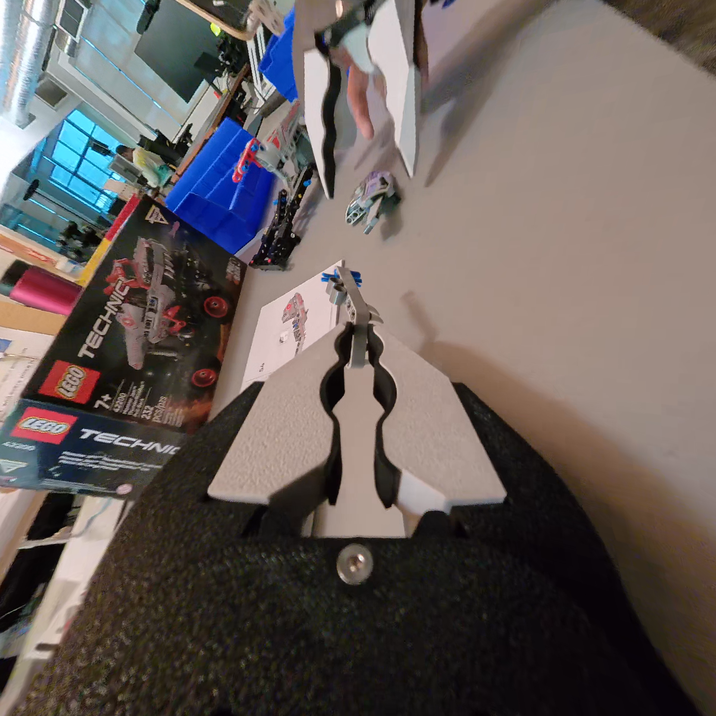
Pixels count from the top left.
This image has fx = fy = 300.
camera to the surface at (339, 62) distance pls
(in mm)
265
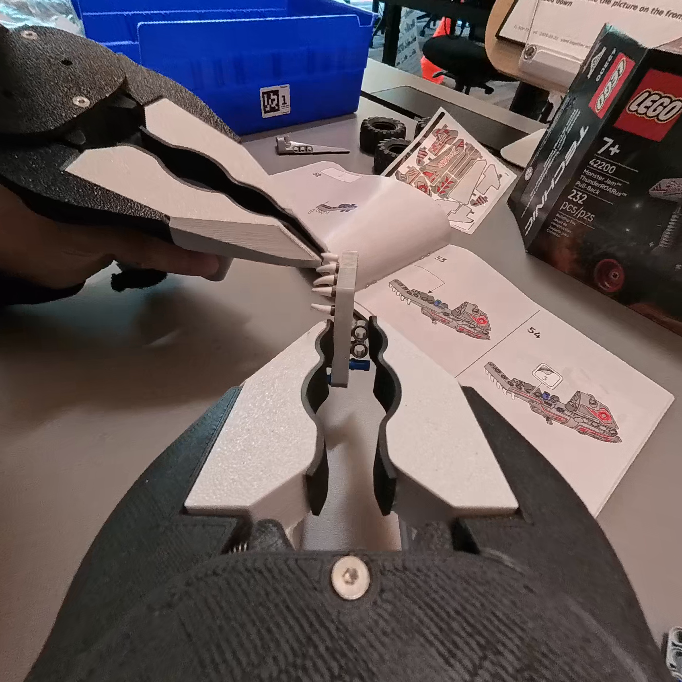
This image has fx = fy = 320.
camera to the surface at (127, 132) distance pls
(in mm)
159
